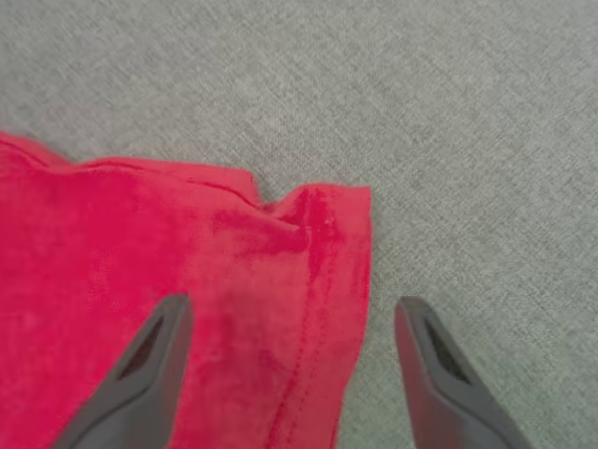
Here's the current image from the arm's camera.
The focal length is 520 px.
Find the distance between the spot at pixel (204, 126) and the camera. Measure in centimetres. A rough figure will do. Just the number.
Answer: 17
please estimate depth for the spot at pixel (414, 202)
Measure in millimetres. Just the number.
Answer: 179
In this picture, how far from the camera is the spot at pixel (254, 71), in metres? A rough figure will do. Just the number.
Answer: 0.18
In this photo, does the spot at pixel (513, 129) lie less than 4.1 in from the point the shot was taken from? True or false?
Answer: false
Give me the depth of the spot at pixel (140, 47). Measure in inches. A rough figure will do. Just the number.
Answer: 7
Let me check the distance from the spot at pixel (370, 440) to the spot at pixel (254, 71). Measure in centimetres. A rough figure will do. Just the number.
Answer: 13
